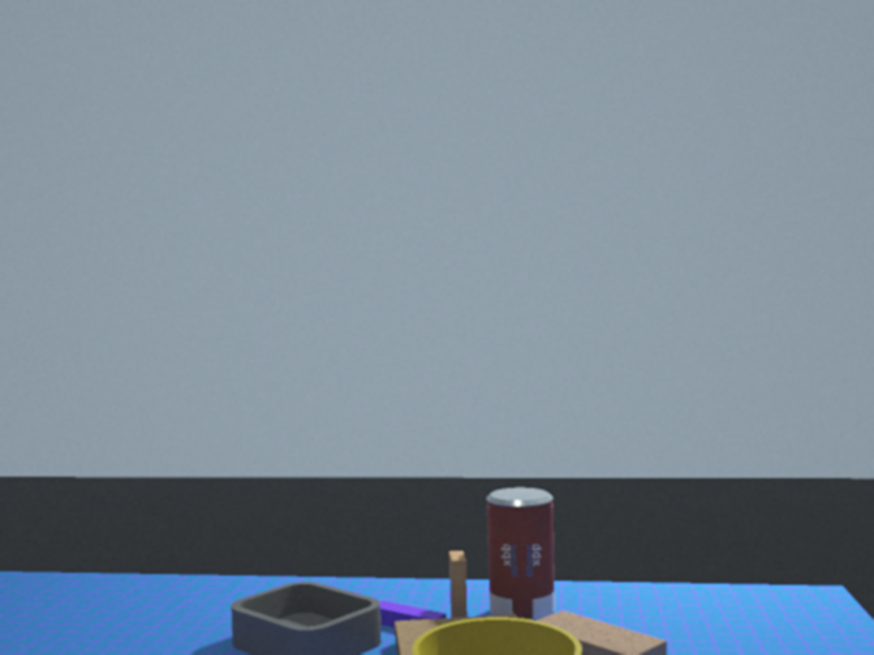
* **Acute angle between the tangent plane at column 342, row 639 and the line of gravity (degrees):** 0
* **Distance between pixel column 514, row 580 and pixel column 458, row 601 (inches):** 2.3
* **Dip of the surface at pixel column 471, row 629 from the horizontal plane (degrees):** 77
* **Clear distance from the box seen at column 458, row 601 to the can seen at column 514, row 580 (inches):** 1.0
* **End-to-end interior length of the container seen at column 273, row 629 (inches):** 4.3
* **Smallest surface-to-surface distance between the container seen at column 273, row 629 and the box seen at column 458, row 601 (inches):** 2.9
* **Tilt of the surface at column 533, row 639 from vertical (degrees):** 15
